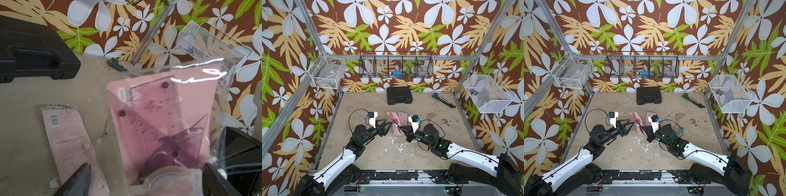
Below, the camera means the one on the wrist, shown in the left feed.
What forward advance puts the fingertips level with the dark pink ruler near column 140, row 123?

The dark pink ruler near column 140, row 123: 15 millimetres.

